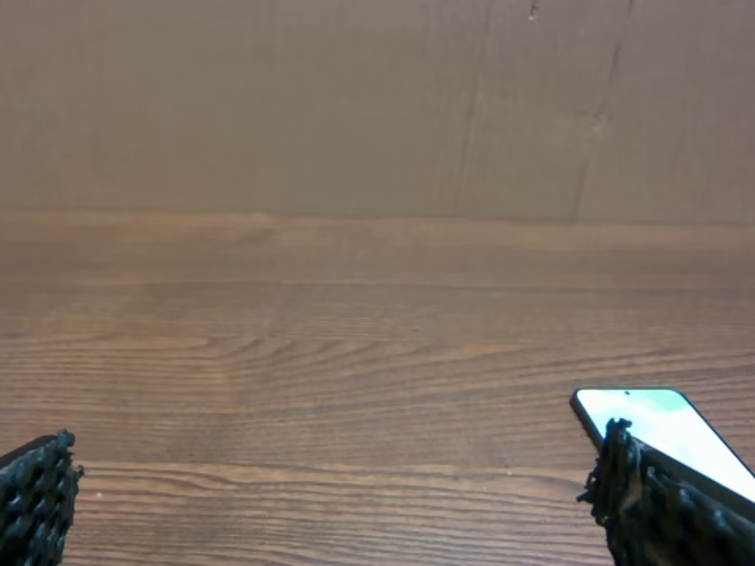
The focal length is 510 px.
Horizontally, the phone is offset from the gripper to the right.
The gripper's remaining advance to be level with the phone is 18 cm.
